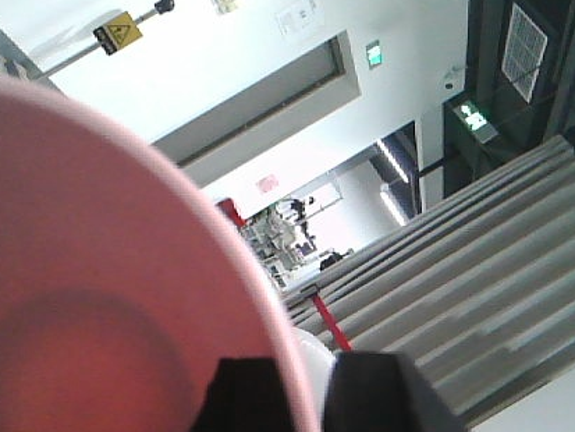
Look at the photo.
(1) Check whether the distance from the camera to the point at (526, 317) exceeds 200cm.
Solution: Yes.
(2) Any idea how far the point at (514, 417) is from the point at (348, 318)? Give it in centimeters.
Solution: 111.7cm.
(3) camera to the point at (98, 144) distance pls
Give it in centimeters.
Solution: 11.5cm.
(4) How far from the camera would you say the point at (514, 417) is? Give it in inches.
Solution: 103.0in.
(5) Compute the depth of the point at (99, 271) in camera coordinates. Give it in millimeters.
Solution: 154mm.
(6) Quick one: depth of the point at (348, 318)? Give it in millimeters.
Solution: 3560mm.
